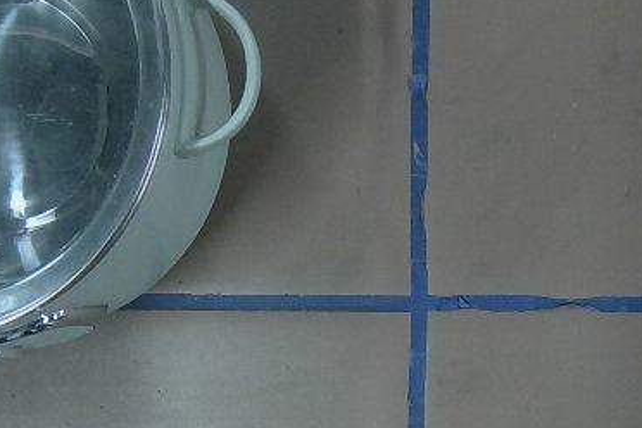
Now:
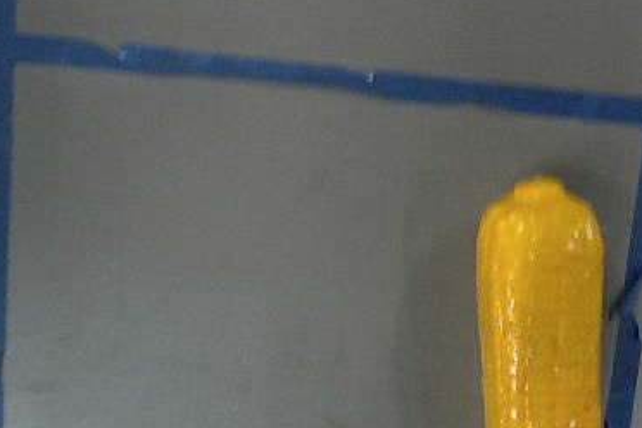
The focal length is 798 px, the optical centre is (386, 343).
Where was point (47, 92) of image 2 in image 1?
out of view
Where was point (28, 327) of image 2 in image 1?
[444, 64]
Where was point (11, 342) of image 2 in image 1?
[433, 75]
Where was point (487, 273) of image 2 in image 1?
out of view
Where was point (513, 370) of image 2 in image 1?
out of view
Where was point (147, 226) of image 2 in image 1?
out of view
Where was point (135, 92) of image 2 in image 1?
out of view
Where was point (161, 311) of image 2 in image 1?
[526, 46]
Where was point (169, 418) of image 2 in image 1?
[533, 116]
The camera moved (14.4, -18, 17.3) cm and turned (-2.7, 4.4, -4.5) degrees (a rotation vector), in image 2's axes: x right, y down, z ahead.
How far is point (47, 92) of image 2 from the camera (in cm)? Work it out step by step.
Match in image 1: out of view, so can't triangulate
Estimated depth ≈ 28.2 cm
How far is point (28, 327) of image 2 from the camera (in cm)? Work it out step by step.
Match in image 1: (444, 64)
Lens distortion: small
Without the rotation = (444, 64) rotated by (2.7, -4.4, 4.5) degrees = (407, 25)
Disparity in x = 407 - 28 = 379 px
Pixels from centre = 407 - 386 = 21 px
Depth = (focal length × move right - pixels from centre × move ahead) / disparity = (798 × 14.4 - 21 × 17.3) / 379 = (11491.2 - 363.3) / 379 = 11127.9 / 379 = 29.4 cm
